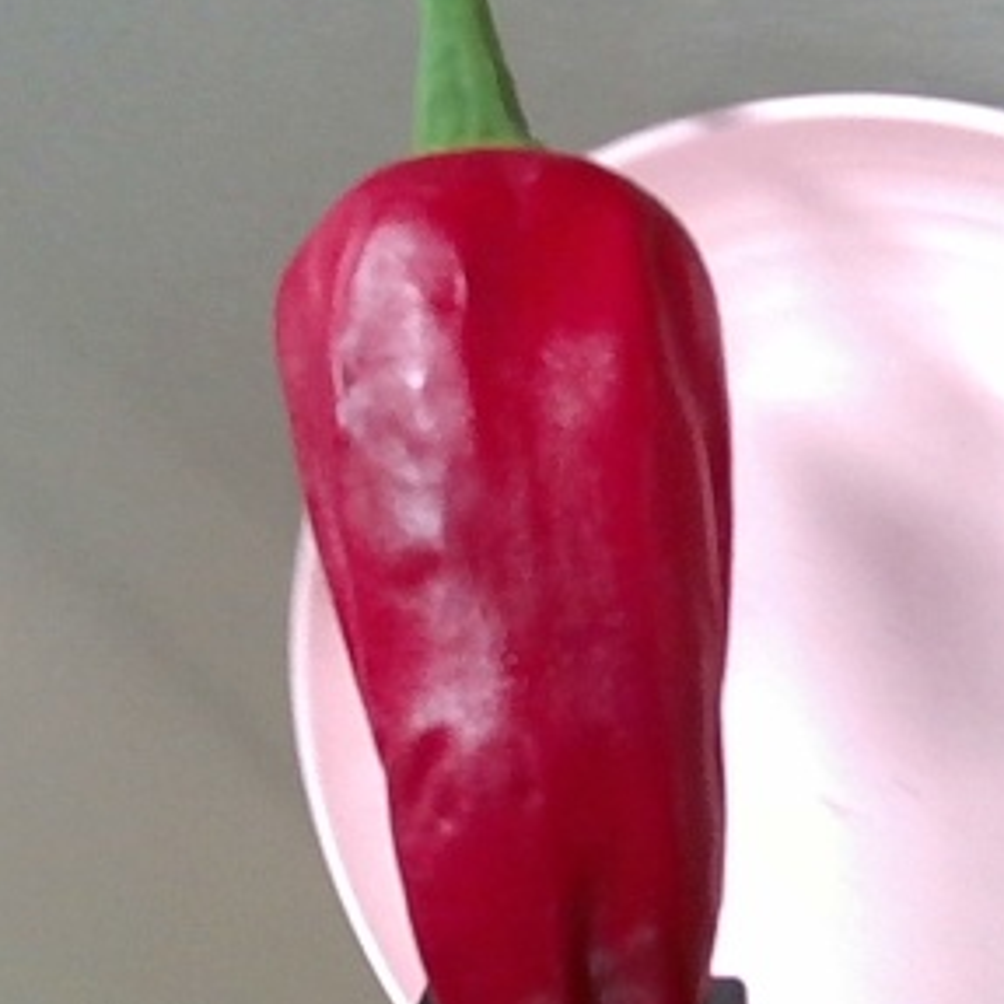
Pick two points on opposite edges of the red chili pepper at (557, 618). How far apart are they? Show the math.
Real size ≈ 3.0 cm
Edge pixels: (352, 660), (726, 585)
Apparent size = sqrt((726 - 352)^2 + (660 - 585)^2) = 381 px
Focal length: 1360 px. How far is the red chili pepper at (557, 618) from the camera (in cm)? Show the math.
Depth = focal length * real size / apparent size = 1360 * 3.0 / 381 = 10.7 cm
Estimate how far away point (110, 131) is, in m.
0.28
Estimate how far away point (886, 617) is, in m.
0.22
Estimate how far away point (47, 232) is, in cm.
29.4
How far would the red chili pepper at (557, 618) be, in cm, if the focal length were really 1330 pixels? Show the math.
Depth = focal length * real size / apparent size = 1330 * 3.0 / 381 = 10.5 cm
